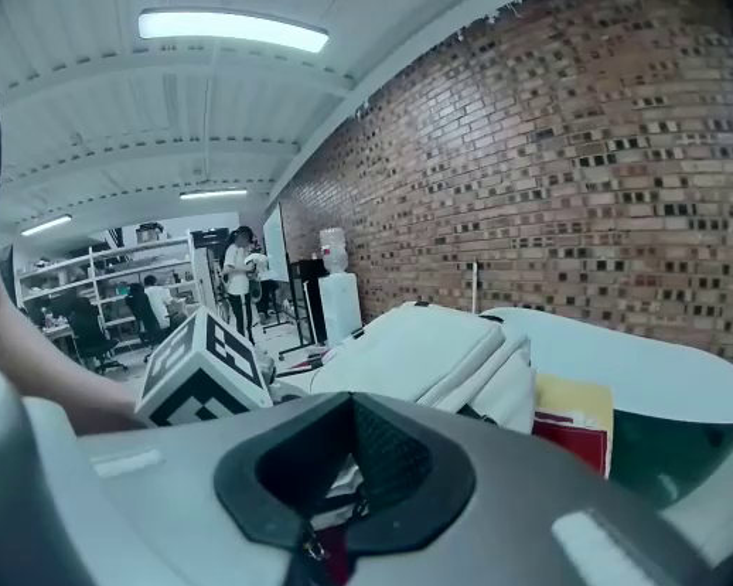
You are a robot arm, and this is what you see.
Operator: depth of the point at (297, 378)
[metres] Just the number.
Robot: 0.420
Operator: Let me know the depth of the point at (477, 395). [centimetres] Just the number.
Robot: 20.2
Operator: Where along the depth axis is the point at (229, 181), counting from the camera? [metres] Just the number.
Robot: 3.439
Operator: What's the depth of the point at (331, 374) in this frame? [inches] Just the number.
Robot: 14.6
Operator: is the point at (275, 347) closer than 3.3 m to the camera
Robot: Yes
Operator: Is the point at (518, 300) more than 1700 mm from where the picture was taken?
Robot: No
